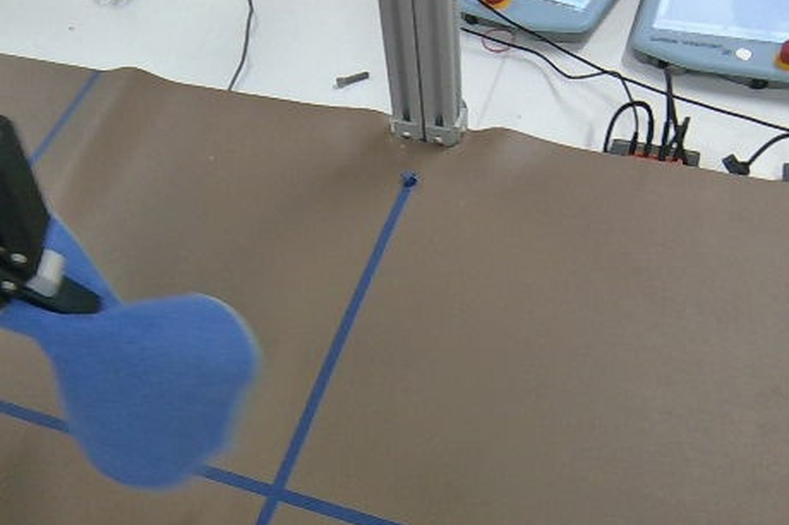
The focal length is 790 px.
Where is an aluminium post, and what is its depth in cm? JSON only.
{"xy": [419, 31], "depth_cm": 66.9}
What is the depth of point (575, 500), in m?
0.577
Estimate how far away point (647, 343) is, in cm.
63.6
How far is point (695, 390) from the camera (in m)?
0.611
